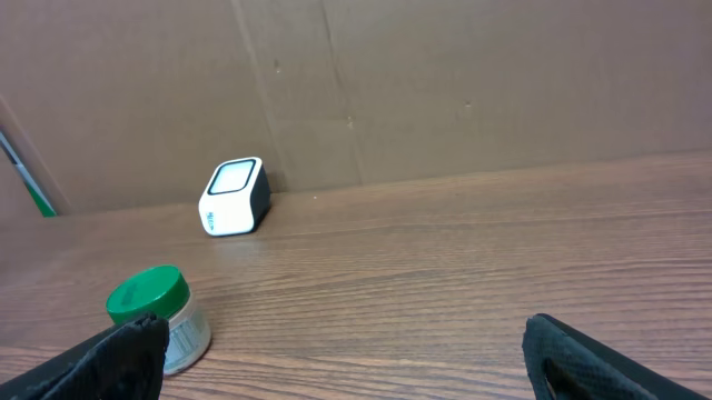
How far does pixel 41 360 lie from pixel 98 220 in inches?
18.02

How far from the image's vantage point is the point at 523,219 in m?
0.452

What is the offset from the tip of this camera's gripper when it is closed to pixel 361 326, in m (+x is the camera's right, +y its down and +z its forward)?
(0.008, 0.088, 0.252)

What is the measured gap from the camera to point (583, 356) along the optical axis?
0.072 m

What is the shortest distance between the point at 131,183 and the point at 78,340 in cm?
46.4

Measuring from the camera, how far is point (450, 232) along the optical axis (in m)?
0.460

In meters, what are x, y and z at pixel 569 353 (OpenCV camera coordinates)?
(0.046, 0.033, 0.076)

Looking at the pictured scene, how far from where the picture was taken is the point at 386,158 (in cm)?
62.9

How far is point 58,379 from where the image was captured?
0.061 metres

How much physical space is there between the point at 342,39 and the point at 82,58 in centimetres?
51.4

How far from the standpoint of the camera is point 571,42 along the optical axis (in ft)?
1.614

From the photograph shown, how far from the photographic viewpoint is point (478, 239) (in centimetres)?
43.5

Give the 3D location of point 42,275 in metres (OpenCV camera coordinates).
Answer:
(-0.516, 0.128, 0.594)

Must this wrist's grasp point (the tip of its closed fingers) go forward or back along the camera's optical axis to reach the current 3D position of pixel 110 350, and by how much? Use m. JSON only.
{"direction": "back", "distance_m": 0.022}

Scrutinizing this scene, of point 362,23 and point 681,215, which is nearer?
point 681,215

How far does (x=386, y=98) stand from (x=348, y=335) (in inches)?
15.10

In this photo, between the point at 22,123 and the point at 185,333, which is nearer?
the point at 185,333

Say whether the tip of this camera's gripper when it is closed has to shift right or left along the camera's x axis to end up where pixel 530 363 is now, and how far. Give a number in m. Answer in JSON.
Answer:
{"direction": "right", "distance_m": 0.046}

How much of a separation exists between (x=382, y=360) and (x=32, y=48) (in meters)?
0.872

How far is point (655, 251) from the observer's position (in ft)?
1.163

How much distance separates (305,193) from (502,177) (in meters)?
0.342

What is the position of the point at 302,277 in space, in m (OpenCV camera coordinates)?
(-0.062, 0.096, 0.439)

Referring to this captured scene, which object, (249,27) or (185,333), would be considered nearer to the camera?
(185,333)

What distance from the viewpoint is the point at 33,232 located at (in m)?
0.807

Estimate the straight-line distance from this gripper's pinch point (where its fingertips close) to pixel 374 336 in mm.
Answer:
256

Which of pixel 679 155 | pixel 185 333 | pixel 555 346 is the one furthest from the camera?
pixel 679 155

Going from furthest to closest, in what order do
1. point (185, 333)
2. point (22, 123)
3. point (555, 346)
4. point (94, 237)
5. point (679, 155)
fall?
point (22, 123) → point (94, 237) → point (679, 155) → point (185, 333) → point (555, 346)
